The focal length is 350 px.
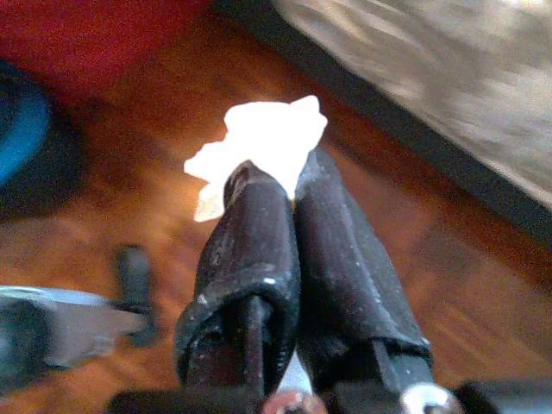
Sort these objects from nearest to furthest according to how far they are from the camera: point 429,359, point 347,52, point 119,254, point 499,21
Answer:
point 429,359 → point 499,21 → point 347,52 → point 119,254

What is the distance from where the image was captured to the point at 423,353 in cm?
6.1

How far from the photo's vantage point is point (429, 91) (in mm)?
363

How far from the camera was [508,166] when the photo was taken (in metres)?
0.401

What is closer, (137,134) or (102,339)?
(102,339)

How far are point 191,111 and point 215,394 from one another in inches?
31.80

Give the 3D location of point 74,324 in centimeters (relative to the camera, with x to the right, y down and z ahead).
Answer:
(-21.3, 12.6, 36.1)

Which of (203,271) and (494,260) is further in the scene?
(494,260)

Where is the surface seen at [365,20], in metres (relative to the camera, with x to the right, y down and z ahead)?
(0.085, -0.178, 0.330)

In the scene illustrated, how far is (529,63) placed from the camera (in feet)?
0.899

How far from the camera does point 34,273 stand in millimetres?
796

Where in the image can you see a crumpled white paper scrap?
[259, 142]

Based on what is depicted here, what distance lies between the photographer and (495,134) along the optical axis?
360mm

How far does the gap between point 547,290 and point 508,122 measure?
0.691 metres

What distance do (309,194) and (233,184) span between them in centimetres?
1.7

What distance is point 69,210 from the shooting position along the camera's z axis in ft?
2.622

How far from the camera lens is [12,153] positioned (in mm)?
477

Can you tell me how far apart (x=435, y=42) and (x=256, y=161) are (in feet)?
0.987
